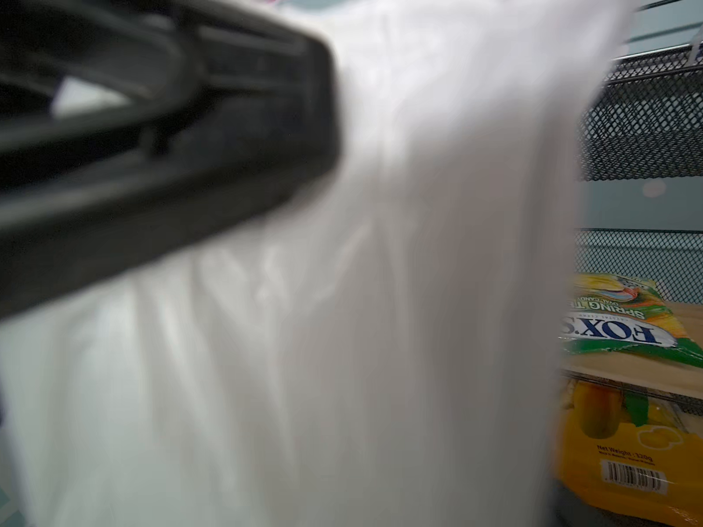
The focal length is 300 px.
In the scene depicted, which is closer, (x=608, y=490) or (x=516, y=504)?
(x=516, y=504)

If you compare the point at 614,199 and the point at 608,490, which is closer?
the point at 608,490

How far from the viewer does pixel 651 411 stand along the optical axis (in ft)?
1.183

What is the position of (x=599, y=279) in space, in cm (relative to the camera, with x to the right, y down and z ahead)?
(28.9, 1.7, 37.5)

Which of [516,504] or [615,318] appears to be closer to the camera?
[516,504]

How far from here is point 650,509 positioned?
0.322 meters

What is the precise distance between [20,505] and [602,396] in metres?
0.793

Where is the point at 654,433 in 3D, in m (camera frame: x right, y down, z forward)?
(0.312, 0.164, 0.342)

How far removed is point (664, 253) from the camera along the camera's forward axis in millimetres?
446

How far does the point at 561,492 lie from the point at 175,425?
7.8 cm

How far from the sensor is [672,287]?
458 mm

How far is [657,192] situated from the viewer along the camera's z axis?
1.389ft

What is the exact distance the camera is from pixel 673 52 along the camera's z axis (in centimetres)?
34.4

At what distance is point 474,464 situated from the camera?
0.233 ft

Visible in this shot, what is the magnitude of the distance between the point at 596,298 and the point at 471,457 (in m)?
0.367

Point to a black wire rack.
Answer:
(665,114)

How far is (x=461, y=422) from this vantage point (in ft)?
0.224
